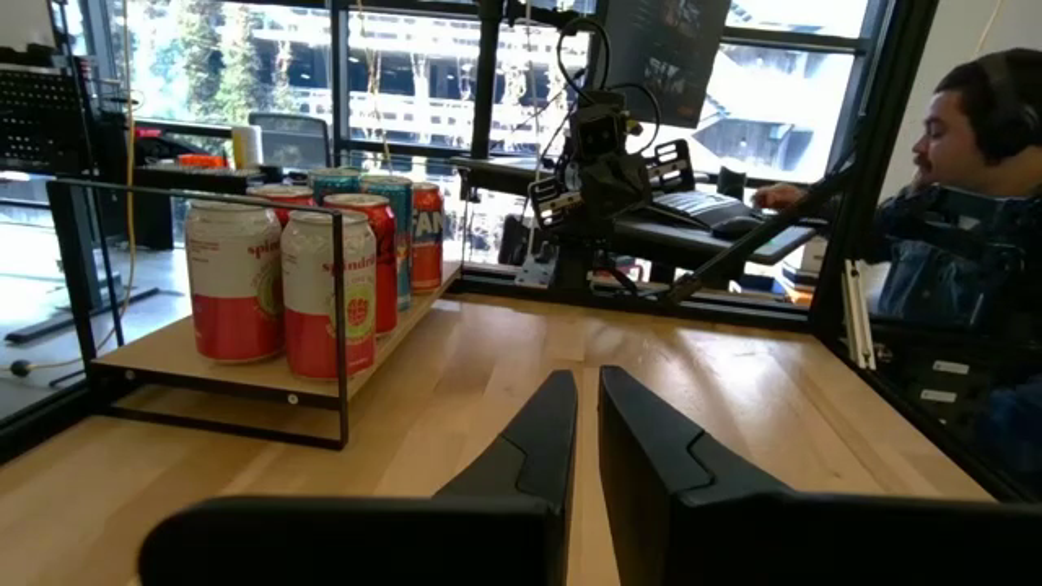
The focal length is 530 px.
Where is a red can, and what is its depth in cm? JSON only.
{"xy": [429, 204], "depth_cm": 57.5}
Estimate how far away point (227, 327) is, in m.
0.39
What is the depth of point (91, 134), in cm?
191.5
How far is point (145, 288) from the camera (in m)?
2.77
